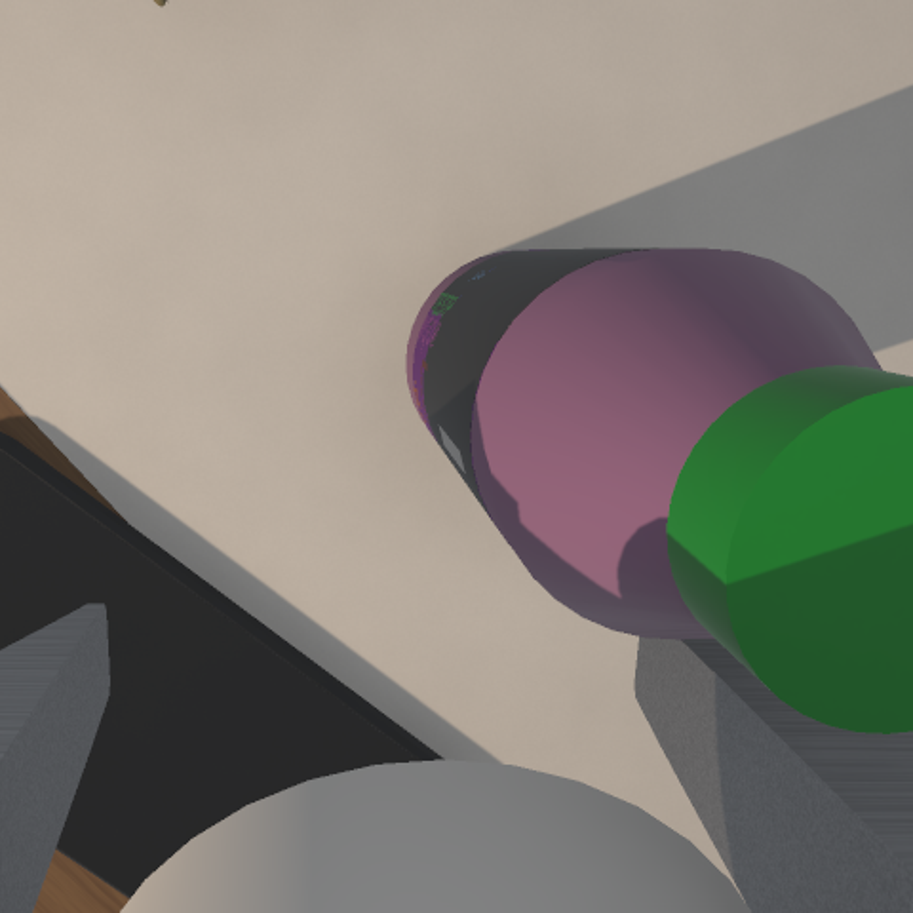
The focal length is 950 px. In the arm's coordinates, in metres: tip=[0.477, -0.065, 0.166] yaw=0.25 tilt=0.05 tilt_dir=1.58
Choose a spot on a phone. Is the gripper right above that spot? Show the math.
Phone: pixel (174, 653)
Where the gripper would land: (350, 517)
Gap right in the image ≈ -0.042 m
Gap up in the image ≈ -0.032 m
Image right, in the arm's axes = (cos(yaw), sin(yaw)) = (cos(0.25), sin(0.25)) = (0.969, 0.247)
Image up, in the arm's axes = (-sin(yaw), cos(yaw)) = (-0.247, 0.969)
Move = gap right × image right + gap up × image up = -0.042 × (0.969, 0.247) + (-0.032) × (-0.247, 0.969) = (-0.033, -0.041) m
New position = tip + move = (0.477, -0.065) + (-0.033, -0.041) = (0.444, -0.106) m
Length of the move = √((-0.033)² + (-0.041)²) = 0.053 m
Lined up (within 0.02 m)? 0.053 ≥ 0.02, so no
